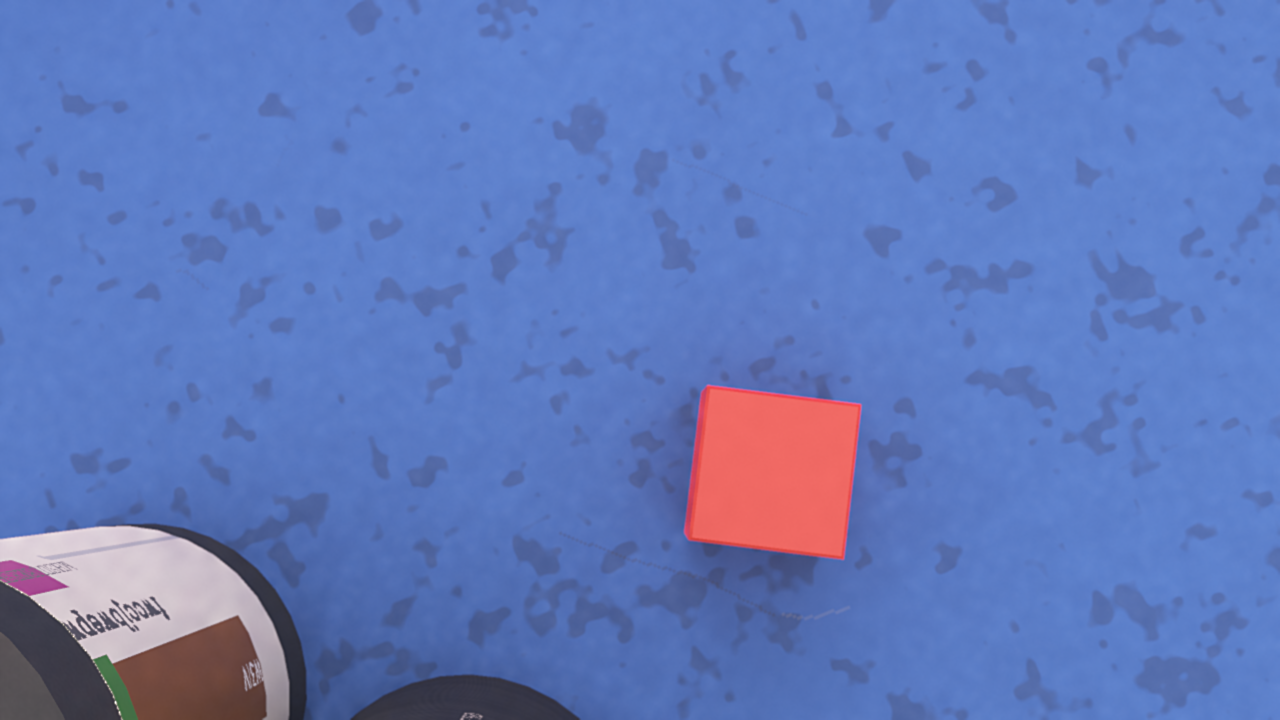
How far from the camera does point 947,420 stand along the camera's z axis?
0.296 meters

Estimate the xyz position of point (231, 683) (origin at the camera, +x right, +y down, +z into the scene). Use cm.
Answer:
(-6.9, 5.4, 24.3)

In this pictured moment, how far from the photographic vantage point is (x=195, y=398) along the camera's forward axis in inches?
11.69

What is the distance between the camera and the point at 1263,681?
0.293m

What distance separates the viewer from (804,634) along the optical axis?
0.963 ft

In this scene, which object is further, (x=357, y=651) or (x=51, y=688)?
(x=357, y=651)

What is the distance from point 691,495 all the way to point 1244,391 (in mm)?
117

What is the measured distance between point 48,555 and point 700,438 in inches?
4.49

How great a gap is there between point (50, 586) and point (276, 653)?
7.4cm

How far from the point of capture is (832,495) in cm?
26.7

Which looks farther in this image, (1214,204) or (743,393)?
(1214,204)

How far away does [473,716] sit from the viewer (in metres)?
0.244

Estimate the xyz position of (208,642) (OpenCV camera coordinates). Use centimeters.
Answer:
(-7.2, 4.7, 24.0)

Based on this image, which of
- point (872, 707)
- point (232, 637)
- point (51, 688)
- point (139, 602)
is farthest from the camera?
point (872, 707)

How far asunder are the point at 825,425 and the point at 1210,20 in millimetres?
124

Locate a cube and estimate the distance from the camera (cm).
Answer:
(772, 472), 26.7 cm

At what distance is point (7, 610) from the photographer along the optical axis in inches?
7.35

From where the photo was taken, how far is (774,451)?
0.267 meters
